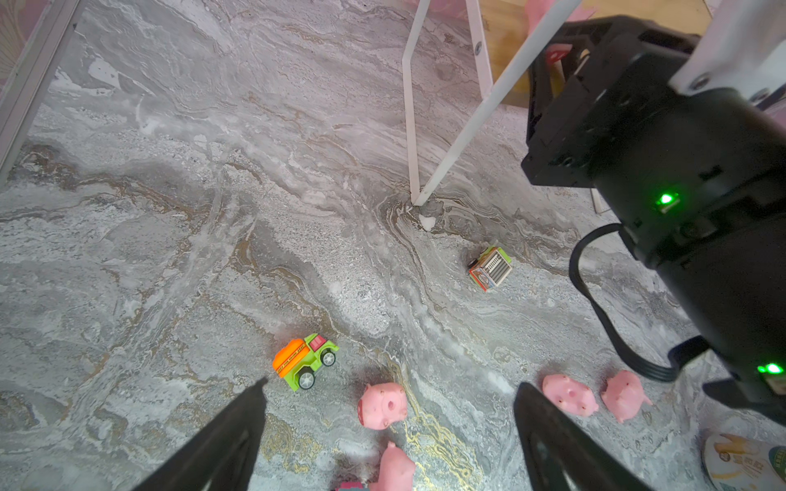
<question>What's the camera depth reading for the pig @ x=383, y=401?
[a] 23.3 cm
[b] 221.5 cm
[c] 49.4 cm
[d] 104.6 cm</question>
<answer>a</answer>
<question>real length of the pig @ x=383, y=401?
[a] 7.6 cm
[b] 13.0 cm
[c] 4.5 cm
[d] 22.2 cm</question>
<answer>c</answer>
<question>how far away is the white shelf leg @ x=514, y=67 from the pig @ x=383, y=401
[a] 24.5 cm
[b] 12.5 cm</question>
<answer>a</answer>
